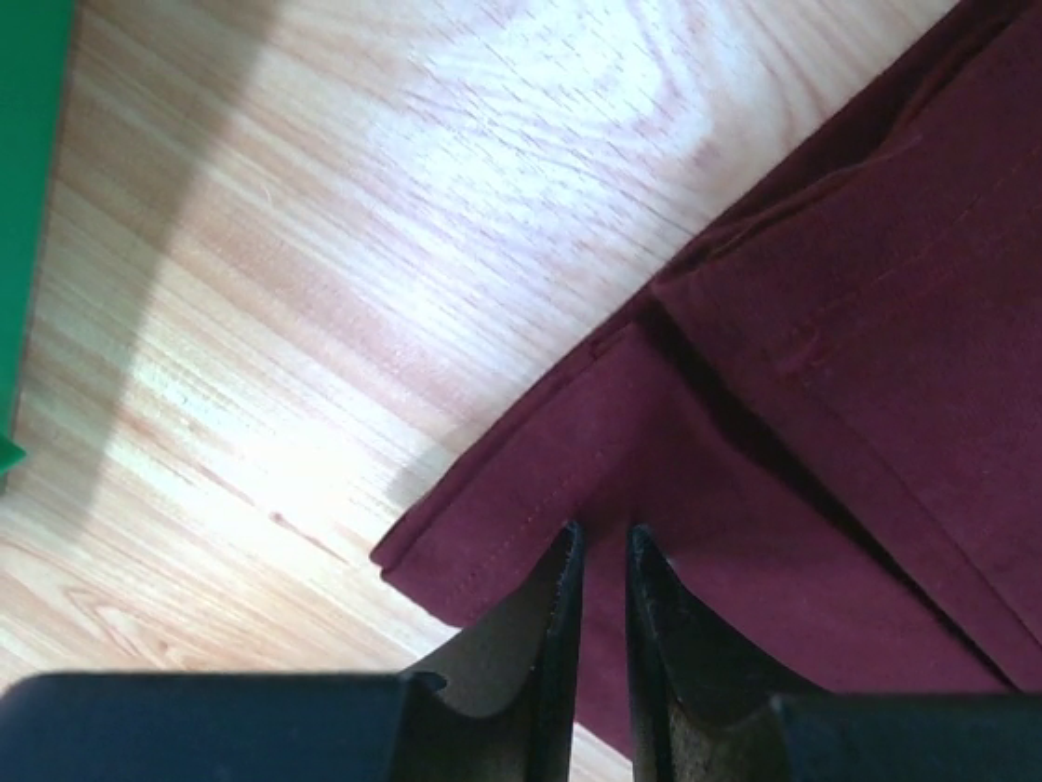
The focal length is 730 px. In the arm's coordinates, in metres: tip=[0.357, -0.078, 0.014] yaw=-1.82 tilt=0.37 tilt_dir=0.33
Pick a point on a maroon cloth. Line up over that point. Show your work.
Maroon cloth: at (890, 410)
Where the gripper would land: (606, 541)
Offset right in the picture ≈ 0.049 m
Offset up in the picture ≈ 0.039 m
Picture right, in the arm's axes = (cos(yaw), sin(yaw)) = (cos(-1.82), sin(-1.82)) = (-0.247, -0.969)
Picture up, in the arm's axes = (-sin(yaw), cos(yaw)) = (0.969, -0.247)
Move = offset right × picture right + offset up × picture up = 0.049 × (-0.247, -0.969) + 0.039 × (0.969, -0.247) = (0.026, -0.057) m
Goal = tip + move = (0.357, -0.078) + (0.026, -0.057) = (0.383, -0.135) m
Distance to move = √(0.026² + (-0.057)²) = 0.063 m
Lined up before moving (within 0.02 m)? 0.063 ≥ 0.02, so no
